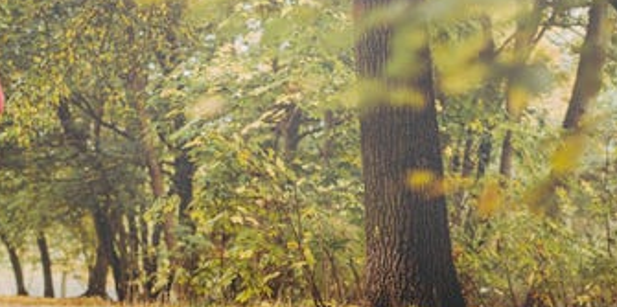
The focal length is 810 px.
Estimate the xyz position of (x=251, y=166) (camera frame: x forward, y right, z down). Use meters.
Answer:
(7.29, -0.52, 0.12)

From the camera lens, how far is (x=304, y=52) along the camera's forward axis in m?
11.3

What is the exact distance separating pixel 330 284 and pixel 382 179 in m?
1.61

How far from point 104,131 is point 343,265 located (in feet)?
53.9

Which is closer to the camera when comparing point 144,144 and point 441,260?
point 441,260

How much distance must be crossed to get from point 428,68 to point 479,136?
5402 millimetres

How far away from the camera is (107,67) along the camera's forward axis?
8.74 meters

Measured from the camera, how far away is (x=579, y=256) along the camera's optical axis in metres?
7.26

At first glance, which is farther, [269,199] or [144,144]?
[144,144]

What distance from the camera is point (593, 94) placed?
6.46 metres

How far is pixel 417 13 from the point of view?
614 cm

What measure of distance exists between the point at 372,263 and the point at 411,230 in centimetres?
42

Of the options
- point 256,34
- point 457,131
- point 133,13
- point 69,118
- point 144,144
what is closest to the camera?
point 133,13

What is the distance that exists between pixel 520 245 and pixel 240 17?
508 cm

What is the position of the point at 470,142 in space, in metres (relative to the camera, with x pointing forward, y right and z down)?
(13.57, 2.61, -0.19)

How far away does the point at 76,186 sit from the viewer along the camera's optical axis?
20485mm

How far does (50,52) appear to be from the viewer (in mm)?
8520

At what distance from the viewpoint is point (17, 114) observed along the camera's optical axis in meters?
9.02

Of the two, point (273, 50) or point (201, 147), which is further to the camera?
point (273, 50)

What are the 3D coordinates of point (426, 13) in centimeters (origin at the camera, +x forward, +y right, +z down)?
(530, 75, -90)

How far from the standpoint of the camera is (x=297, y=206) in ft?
23.9

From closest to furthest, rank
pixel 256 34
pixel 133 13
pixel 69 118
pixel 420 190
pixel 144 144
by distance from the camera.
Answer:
1. pixel 420 190
2. pixel 133 13
3. pixel 256 34
4. pixel 144 144
5. pixel 69 118

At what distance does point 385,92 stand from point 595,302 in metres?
2.60
